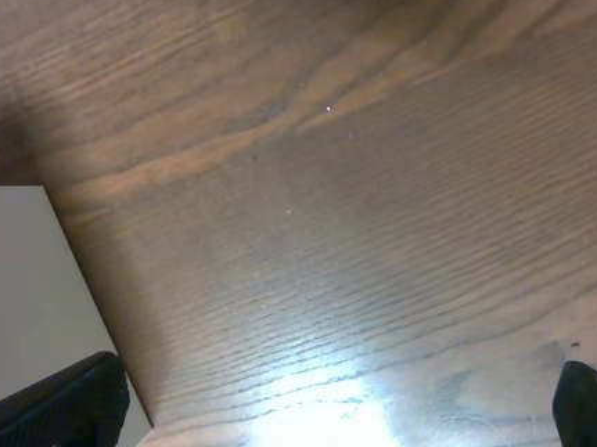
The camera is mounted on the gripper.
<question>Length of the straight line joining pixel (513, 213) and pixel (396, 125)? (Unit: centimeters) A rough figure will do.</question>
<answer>9 centimeters.</answer>
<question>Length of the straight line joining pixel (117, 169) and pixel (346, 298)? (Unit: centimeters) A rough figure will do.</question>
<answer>18 centimeters.</answer>
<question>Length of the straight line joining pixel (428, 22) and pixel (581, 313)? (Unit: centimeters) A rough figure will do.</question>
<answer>20 centimeters.</answer>
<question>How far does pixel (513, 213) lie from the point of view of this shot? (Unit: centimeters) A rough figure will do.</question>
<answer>27 centimeters.</answer>
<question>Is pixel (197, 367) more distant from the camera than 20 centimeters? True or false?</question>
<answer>True.</answer>
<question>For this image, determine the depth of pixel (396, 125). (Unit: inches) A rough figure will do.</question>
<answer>11 inches.</answer>
